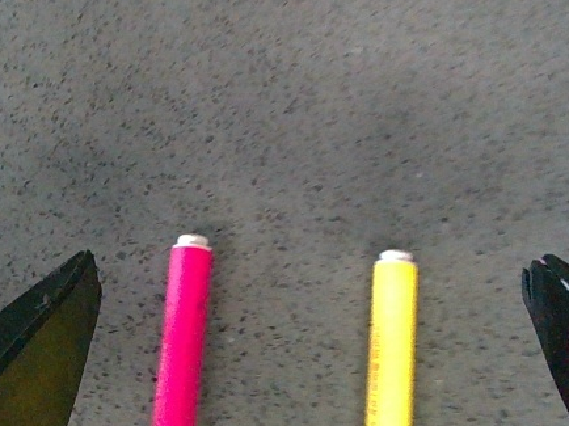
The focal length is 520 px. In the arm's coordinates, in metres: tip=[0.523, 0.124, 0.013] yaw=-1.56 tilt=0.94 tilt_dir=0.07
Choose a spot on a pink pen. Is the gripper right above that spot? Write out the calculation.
Pink pen: pixel (190, 262)
Spot straight below the gripper: (300, 326)
Offset right in the image ≈ -0.042 m
Offset up in the image ≈ 0.021 m
Image right, in the arm's axes = (cos(yaw), sin(yaw)) = (cos(-1.56), sin(-1.56)) = (0.011, -1.000)
Image up, in the arm's axes = (-sin(yaw), cos(yaw)) = (1.000, 0.011)
Move = offset right × image right + offset up × image up = -0.042 × (0.011, -1.000) + 0.021 × (1.000, 0.011) = (0.021, 0.042) m
Goal = tip + move = (0.523, 0.124) + (0.021, 0.042) = (0.544, 0.166) m
Length of the move = √(0.021² + 0.042²) = 0.047 m
Lined up (within 0.02 m)? 0.047 ≥ 0.02, so no
